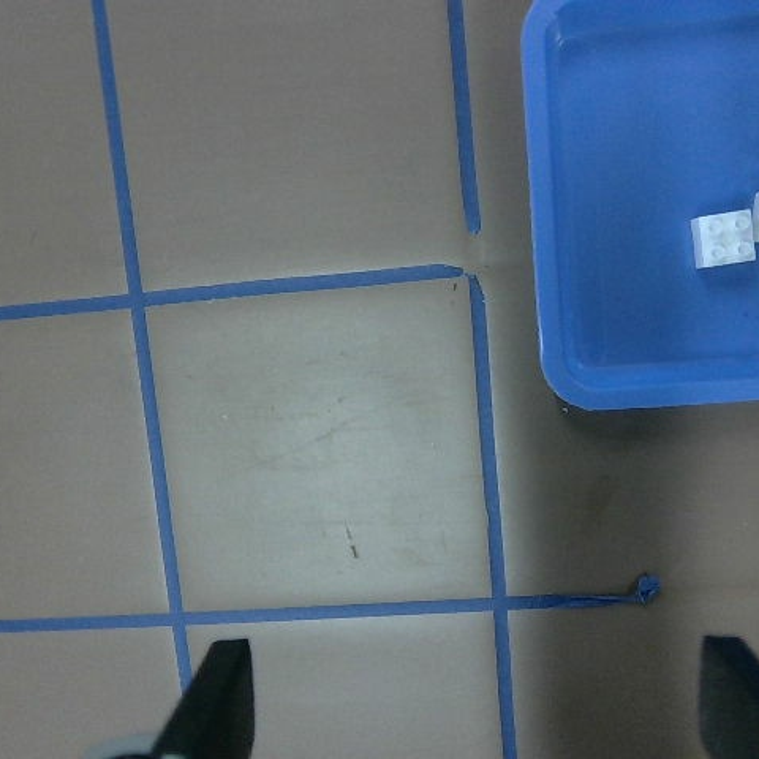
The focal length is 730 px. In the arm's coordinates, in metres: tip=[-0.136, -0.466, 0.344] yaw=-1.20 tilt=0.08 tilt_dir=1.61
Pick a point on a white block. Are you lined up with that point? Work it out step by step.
White block: at (723, 236)
Where the gripper would land: (485, 420)
Error right in the picture ≈ 0.151 m
Error up in the picture ≈ 0.118 m
Picture right, in the arm's axes = (cos(yaw), sin(yaw)) = (cos(-1.20), sin(-1.20)) = (0.362, -0.932)
Picture up, in the arm's axes = (-sin(yaw), cos(yaw)) = (0.932, 0.362)
Move = error right × picture right + error up × picture up = 0.151 × (0.362, -0.932) + 0.118 × (0.932, 0.362) = (0.165, -0.098) m
New position = tip + move = (-0.136, -0.466) + (0.165, -0.098) = (0.029, -0.564) m
Distance to move = √(0.165² + (-0.098)²) = 0.192 m
Lined up (within 0.02 m)? 0.192 ≥ 0.02, so no
